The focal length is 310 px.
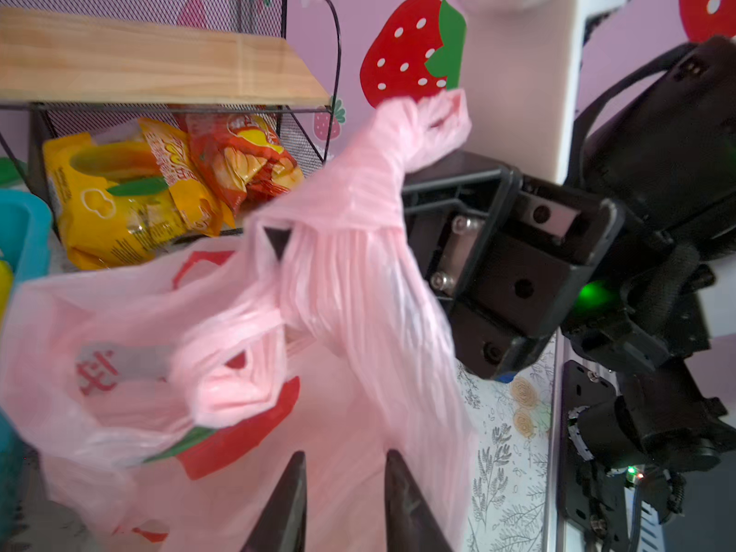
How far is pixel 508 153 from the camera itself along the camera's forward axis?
12.6 centimetres

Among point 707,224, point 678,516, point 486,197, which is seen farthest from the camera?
point 678,516

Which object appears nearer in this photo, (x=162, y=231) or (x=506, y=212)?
(x=506, y=212)

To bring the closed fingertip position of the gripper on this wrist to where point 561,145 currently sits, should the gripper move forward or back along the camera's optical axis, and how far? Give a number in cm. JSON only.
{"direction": "forward", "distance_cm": 2.3}

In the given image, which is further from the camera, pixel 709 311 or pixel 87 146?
pixel 87 146

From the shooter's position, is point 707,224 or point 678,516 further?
point 678,516

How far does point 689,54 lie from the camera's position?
0.145 m

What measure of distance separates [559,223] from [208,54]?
39.1cm

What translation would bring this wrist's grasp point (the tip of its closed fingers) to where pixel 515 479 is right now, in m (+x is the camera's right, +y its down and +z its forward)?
(0.165, 0.149, 0.241)

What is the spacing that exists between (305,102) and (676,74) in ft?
0.983

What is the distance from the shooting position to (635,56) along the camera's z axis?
16.23 inches

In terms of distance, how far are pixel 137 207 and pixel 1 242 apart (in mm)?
104

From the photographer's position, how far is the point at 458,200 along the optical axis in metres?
0.103

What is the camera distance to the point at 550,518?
31.9 centimetres

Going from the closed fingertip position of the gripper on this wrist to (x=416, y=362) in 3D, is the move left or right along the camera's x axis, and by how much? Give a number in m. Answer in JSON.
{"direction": "right", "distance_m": 0.019}

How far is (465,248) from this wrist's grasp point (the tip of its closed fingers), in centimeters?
7.9

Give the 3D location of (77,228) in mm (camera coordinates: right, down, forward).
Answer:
(-274, -42, 276)

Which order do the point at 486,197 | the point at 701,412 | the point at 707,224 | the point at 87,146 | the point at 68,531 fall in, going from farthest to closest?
1. the point at 87,146
2. the point at 701,412
3. the point at 68,531
4. the point at 707,224
5. the point at 486,197

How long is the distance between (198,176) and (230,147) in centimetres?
5.9

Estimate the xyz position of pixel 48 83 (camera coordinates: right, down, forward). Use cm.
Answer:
(-25.5, -14.4, 23.6)

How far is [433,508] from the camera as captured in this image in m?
0.080

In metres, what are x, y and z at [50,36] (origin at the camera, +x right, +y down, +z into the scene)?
(-0.291, -0.206, 0.273)

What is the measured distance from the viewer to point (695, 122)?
0.432 feet

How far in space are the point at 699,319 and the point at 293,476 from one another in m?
0.231

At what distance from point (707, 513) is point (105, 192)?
0.743 meters

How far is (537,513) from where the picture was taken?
319 millimetres

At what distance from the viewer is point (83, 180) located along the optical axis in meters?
0.292
